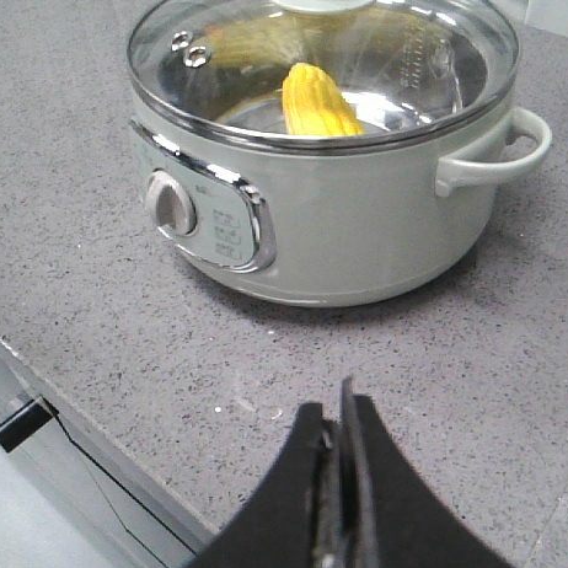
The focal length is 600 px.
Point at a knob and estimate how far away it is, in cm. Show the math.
Pixel: (170, 205)
Edge pixels: (151, 174), (185, 234)
Size in pixels = √((185 − 151)² + (234 − 174)²) = 69 px
True size ≈ 3.9 cm
Distance from the camera = focal length × true size / size in pixels = 600 × 3.9 / 69 = 33.9 cm
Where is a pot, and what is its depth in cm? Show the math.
Pixel: (298, 220)
Edge pixels: (137, 153), (546, 153)
Size in pixels = 546 − 137 = 409 px
True size ≈ 23.0 cm
Distance from the camera = focal length × true size / size in pixels = 600 × 23.0 / 409 = 33.7 cm
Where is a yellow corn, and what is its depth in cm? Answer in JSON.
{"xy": [317, 110], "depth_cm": 40.8}
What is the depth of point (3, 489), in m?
1.084
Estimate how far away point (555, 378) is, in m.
0.368
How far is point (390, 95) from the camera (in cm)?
47.5
